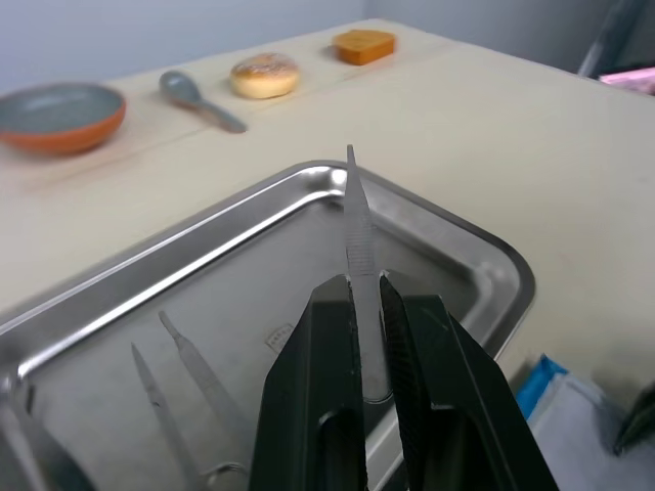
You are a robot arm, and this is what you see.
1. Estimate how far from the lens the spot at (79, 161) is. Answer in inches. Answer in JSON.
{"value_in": 15.3}
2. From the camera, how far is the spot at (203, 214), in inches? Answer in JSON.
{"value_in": 11.3}
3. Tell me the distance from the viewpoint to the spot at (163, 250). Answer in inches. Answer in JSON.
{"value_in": 10.4}
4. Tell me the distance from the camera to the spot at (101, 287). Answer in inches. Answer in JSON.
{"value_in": 9.5}
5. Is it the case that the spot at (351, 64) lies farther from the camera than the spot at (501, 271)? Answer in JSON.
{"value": true}
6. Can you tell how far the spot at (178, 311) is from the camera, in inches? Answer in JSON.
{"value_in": 10.0}
